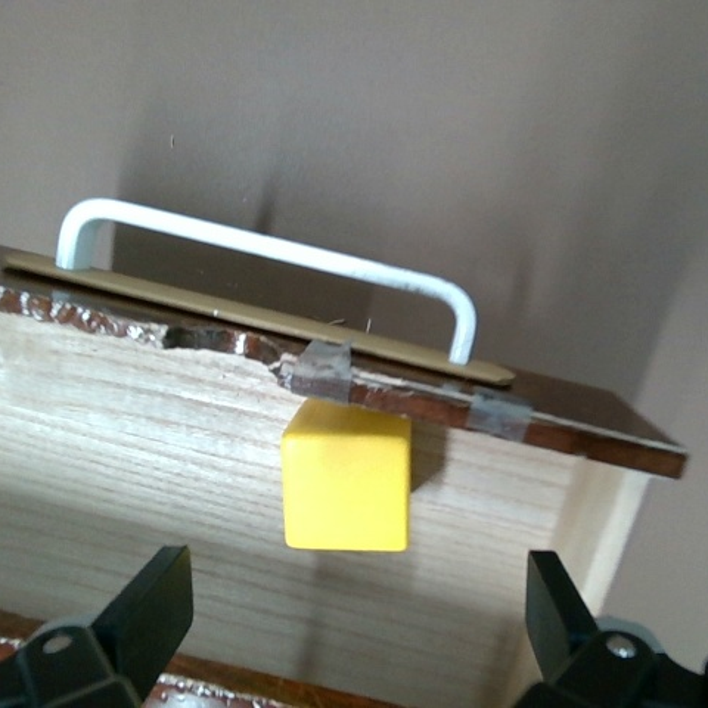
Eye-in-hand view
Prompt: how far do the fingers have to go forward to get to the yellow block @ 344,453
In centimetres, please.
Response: 5.6 cm.

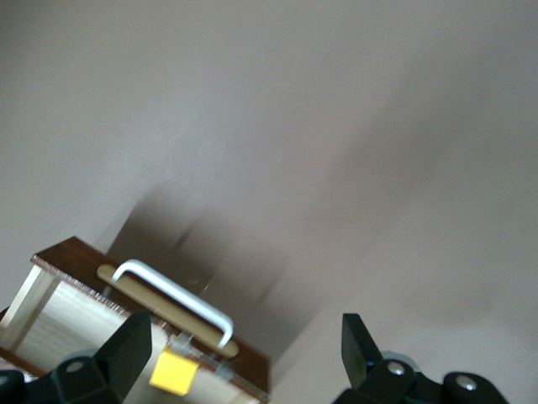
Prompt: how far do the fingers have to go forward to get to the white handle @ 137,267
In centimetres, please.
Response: 23.6 cm.

